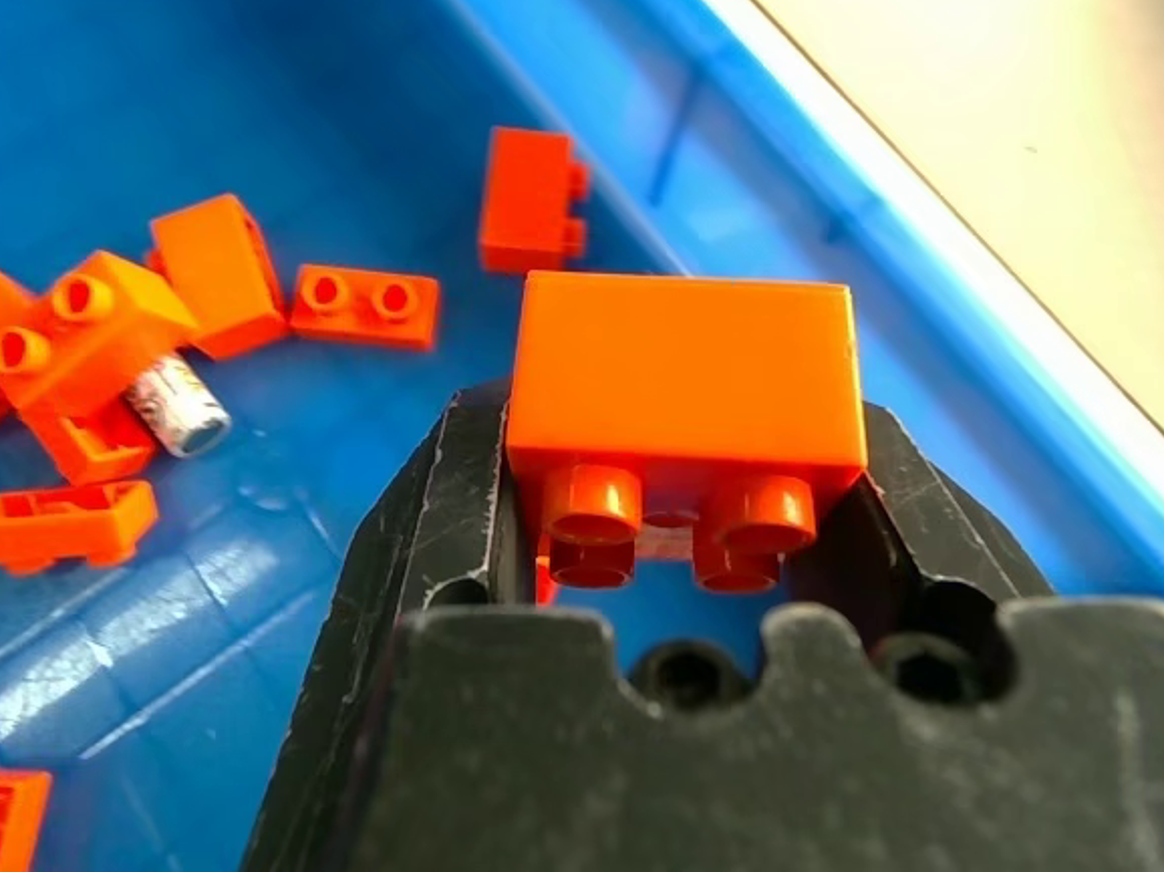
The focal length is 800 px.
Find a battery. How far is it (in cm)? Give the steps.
Position in the image: (170, 397)
Edge pixels: (147, 369), (210, 447)
Apparent size = sqrt((210 - 147)**2 + (447 - 369)**2) = 100 px
Physical size ~ 2.0 cm
Distance from the camera = focal length * physical size / apparent size = 800 * 2.0 / 100 = 16.0 cm
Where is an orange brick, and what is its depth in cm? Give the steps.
Position in the image: (210, 252)
Edge pixels: (189, 208), (243, 352)
Apparent size = sqrt((243 - 189)**2 + (352 - 208)**2) = 154 px
Physical size ~ 3.3 cm
Distance from the camera = focal length * physical size / apparent size = 800 * 3.3 / 154 = 17.1 cm
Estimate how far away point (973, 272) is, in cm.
19.9
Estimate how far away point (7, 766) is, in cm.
15.0
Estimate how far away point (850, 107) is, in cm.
21.1
